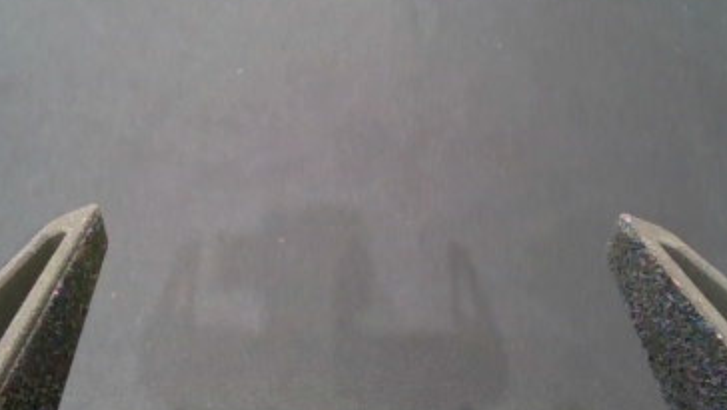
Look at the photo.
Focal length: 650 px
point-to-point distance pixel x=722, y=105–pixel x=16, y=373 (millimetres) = 320
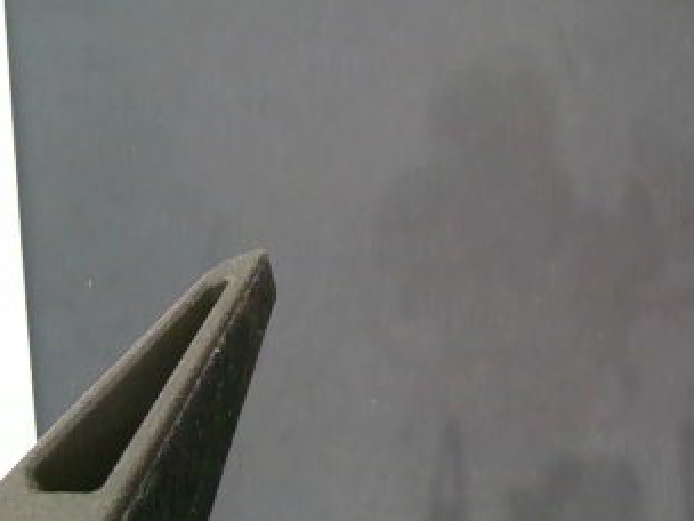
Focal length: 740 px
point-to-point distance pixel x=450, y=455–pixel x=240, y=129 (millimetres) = 197
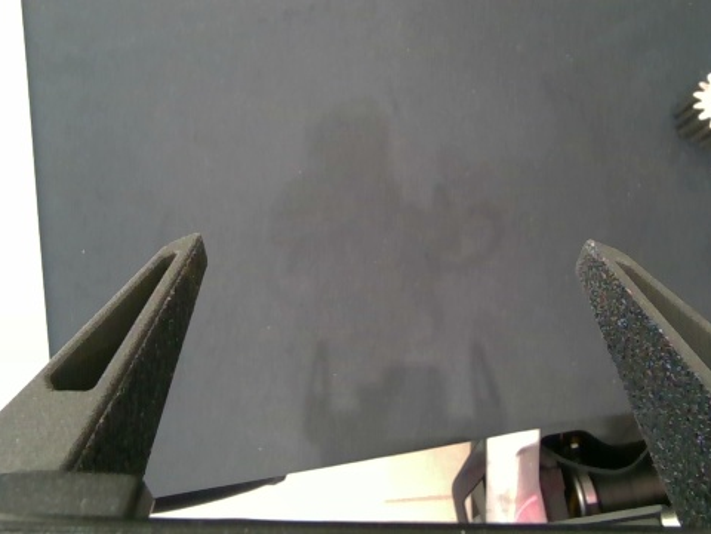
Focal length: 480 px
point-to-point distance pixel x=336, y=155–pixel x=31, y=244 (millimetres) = 250
